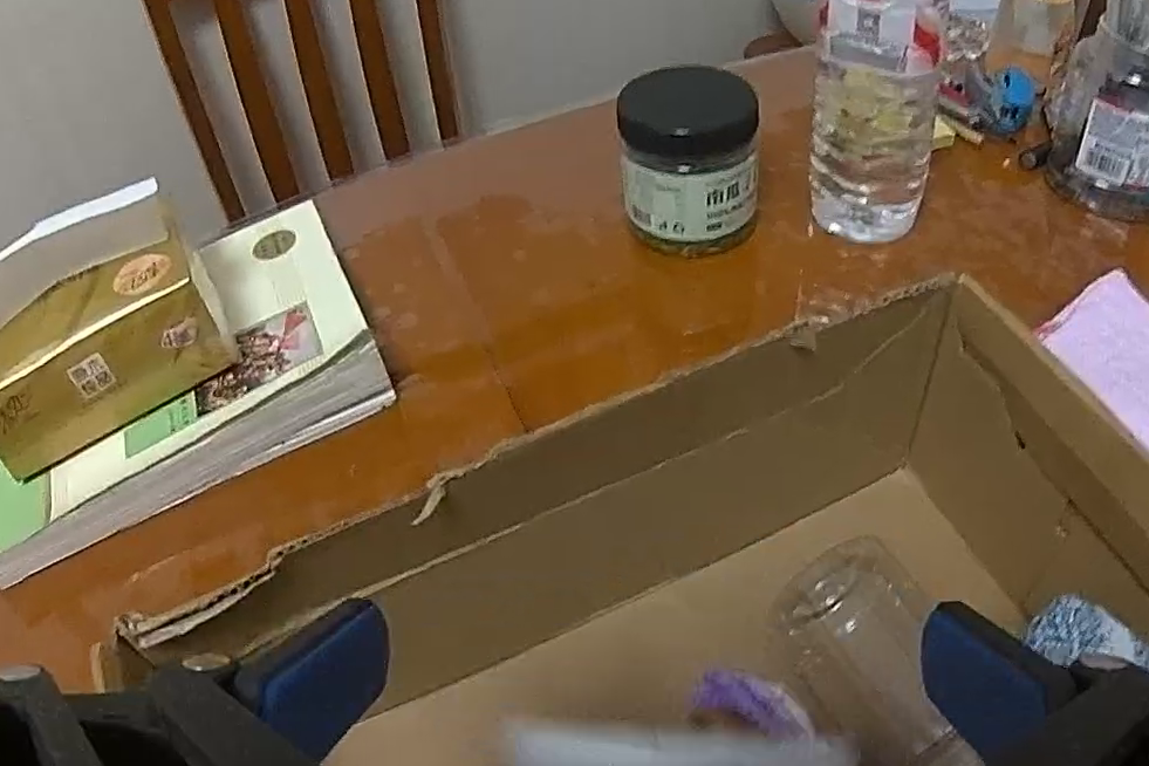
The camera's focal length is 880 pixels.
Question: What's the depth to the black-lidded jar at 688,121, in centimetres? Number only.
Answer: 40.1

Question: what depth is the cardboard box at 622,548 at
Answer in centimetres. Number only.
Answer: 29.7

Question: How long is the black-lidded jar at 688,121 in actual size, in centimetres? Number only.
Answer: 9.9

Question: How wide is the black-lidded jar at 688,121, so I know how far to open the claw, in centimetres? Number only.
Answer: 6.7

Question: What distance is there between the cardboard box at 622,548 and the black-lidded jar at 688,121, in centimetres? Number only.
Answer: 21.3

